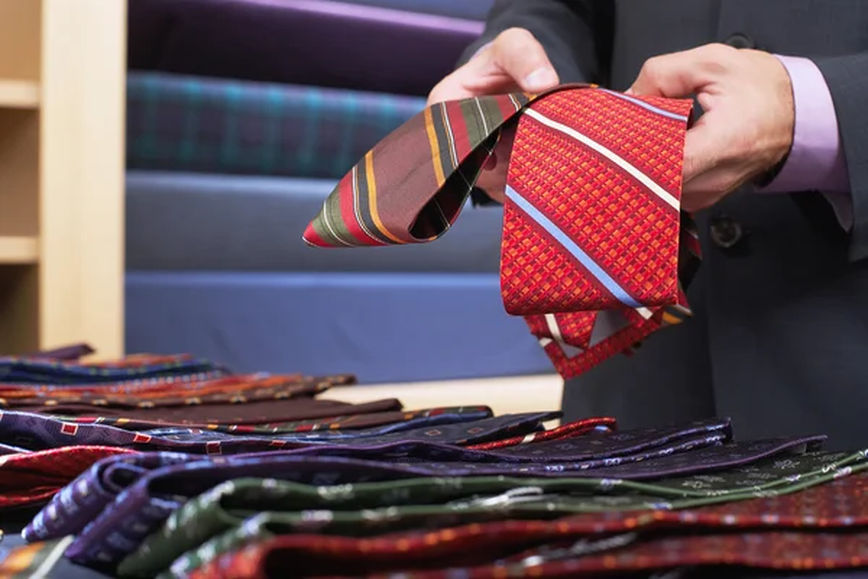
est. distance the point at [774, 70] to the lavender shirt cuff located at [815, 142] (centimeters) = 4.6
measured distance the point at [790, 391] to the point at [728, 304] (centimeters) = 6.8
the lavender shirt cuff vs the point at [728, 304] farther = point at [728, 304]
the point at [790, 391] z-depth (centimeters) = 95.1
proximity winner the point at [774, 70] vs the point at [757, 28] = point at [774, 70]
